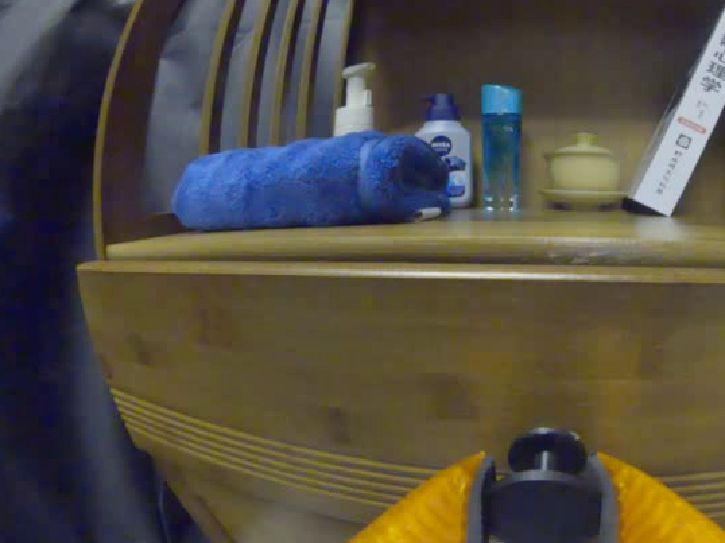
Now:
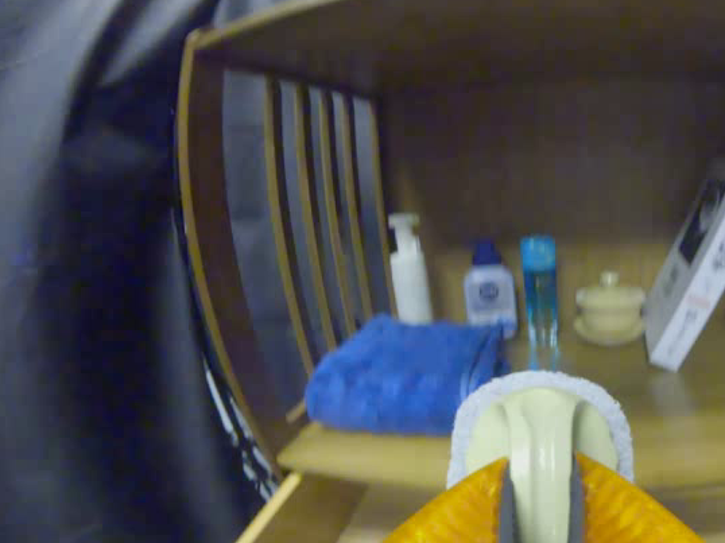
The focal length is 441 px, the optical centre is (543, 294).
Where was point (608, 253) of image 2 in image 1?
[585, 126]
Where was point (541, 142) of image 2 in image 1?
[516, 22]
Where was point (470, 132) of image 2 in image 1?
[446, 15]
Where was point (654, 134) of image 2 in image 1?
[636, 18]
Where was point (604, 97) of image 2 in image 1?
out of view
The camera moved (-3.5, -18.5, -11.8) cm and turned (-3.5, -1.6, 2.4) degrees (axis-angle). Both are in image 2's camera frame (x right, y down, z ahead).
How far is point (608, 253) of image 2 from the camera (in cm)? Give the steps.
Match in image 1: (585, 126)
Lens distortion: too large to triangulate
Depth: about 58.5 cm
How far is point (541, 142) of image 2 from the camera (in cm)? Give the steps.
Match in image 1: (516, 22)
Lens distortion: too large to triangulate
Depth: about 54.0 cm
